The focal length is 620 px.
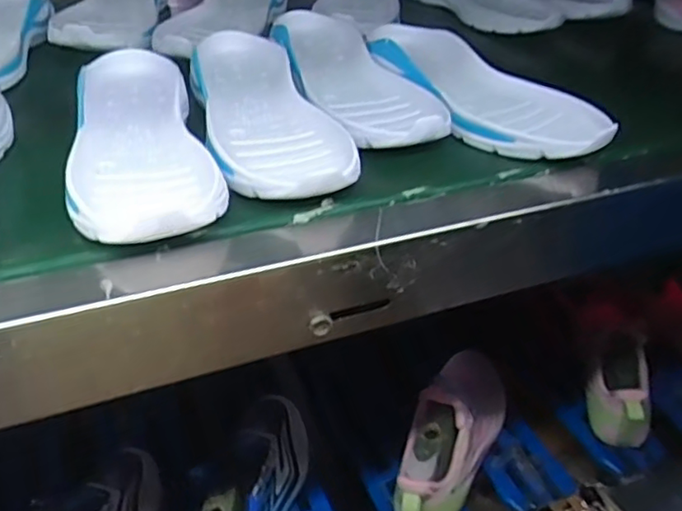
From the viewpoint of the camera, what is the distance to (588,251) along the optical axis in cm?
92.1

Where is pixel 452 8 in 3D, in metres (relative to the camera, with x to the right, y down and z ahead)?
(0.146, -0.322, 0.809)

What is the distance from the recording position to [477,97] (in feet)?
1.921

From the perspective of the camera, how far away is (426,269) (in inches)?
17.19

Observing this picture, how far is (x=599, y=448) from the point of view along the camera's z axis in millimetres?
770

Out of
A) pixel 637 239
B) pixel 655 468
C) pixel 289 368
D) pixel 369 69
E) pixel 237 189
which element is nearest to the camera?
pixel 237 189

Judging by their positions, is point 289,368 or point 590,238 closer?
point 590,238

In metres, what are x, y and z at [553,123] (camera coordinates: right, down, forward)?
(0.181, -0.112, 0.526)

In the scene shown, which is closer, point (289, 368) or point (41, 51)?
point (41, 51)

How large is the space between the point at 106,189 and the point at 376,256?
183 mm

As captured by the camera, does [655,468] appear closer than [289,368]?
Yes

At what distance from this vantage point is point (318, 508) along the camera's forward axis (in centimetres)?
69.4

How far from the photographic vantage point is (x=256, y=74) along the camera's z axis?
56.2cm

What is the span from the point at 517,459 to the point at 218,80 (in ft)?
1.793

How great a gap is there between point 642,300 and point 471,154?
1.715ft

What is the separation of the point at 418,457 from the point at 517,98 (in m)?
0.359

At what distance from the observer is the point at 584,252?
92.5 cm

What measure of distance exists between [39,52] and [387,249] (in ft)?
1.484

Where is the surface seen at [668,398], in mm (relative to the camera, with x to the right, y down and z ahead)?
(450, 196, 851)

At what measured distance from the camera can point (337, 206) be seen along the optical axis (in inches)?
16.87

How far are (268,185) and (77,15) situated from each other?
41.7cm

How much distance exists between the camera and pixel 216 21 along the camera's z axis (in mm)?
709

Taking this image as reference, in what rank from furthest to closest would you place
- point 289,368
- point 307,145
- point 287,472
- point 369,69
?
1. point 289,368
2. point 287,472
3. point 369,69
4. point 307,145
